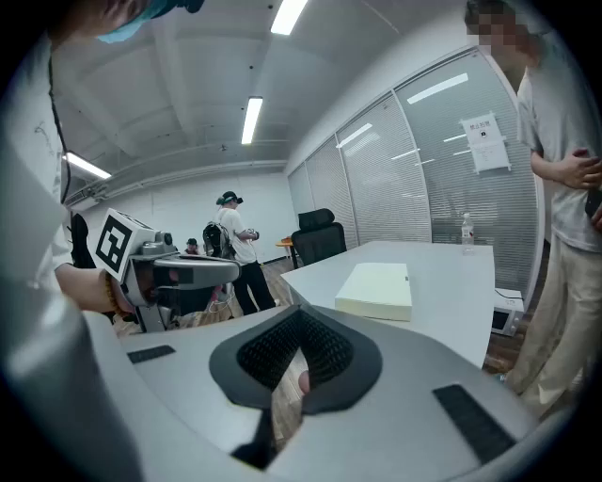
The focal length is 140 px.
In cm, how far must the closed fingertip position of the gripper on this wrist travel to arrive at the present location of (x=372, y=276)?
53.3

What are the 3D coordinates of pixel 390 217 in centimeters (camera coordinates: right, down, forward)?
(110.6, -25.4, 158.0)

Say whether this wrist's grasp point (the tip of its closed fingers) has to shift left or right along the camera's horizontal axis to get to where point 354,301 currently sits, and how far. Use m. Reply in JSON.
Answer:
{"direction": "right", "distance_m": 0.174}

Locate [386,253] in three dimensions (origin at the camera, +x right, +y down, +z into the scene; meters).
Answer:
(0.592, 0.106, 0.904)

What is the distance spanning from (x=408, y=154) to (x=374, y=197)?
26.42 inches

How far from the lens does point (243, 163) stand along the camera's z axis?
127.52 inches

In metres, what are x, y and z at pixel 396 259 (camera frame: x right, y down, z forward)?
(0.575, 0.126, 0.762)

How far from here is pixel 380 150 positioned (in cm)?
145.2

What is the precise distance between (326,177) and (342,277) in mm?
2234

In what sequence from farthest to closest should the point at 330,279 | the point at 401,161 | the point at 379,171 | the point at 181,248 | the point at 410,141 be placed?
the point at 181,248
the point at 379,171
the point at 401,161
the point at 410,141
the point at 330,279

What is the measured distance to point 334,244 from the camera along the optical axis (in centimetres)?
125.8

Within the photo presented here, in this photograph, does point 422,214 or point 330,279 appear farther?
point 422,214

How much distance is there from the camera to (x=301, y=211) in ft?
12.056

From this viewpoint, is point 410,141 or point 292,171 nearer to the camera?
point 410,141

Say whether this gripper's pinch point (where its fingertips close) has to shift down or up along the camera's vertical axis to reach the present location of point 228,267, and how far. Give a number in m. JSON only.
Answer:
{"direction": "up", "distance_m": 0.020}

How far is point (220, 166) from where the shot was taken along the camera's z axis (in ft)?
9.937

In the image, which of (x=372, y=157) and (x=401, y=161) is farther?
(x=372, y=157)

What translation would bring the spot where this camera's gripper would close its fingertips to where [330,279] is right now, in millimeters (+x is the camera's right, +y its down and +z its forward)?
(161, 159, 613)

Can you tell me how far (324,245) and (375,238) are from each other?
1.056 m

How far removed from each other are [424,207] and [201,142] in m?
4.790

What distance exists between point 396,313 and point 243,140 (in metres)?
3.342

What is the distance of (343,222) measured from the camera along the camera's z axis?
2.360 metres

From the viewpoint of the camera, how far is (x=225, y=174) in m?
3.420

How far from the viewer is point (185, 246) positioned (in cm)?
299.6

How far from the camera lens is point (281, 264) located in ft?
12.259

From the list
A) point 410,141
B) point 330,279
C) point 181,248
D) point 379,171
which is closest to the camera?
point 330,279

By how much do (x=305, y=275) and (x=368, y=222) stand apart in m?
1.485
